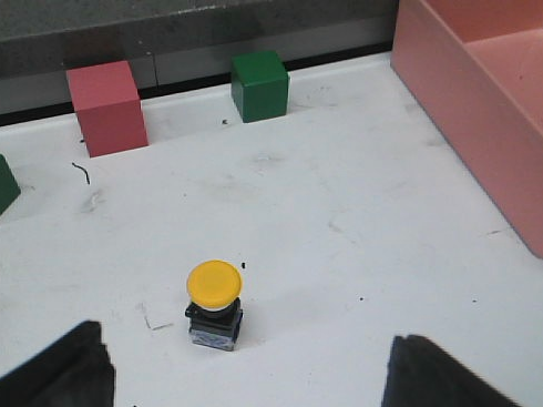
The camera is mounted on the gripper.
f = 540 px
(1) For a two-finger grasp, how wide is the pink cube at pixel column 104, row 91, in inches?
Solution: Around 2.2 in, I'd say.
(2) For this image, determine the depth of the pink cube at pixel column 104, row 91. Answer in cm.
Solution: It's 50.4 cm away.
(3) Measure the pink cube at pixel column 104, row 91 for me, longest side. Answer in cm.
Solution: 8.1 cm end to end.
